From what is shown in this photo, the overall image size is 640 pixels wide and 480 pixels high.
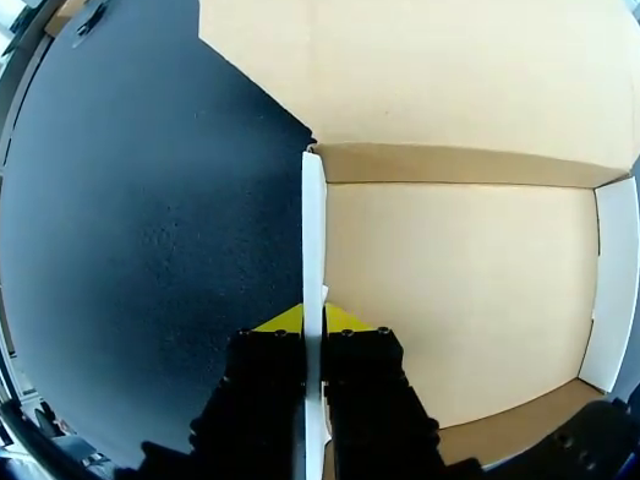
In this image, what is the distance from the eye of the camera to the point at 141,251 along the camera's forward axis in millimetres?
121

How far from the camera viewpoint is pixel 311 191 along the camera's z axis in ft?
0.288

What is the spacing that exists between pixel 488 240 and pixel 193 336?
0.504 feet

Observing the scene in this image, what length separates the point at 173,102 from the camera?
0.121 m

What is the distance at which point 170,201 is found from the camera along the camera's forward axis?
0.119m

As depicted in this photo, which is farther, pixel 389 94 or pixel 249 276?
pixel 249 276

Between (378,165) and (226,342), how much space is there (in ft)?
0.355

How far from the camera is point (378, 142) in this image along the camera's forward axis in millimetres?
89

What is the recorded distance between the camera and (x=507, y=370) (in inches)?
4.06

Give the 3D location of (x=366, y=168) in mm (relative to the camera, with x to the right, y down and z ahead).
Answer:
(19, -29, 102)

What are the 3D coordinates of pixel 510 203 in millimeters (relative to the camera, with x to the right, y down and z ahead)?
(96, -15, 103)

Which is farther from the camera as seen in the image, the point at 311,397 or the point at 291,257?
the point at 291,257

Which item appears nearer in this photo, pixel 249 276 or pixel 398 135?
pixel 398 135

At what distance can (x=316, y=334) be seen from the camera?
0.085 m

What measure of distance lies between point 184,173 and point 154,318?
8.3 cm

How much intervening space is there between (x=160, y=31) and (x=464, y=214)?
0.823 ft

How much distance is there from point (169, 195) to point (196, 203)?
0.063 ft

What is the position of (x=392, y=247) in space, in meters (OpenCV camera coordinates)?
(0.031, 0.004, 0.109)

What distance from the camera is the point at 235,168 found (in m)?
0.116

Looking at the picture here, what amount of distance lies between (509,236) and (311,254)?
0.322 feet

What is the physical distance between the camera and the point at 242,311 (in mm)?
114
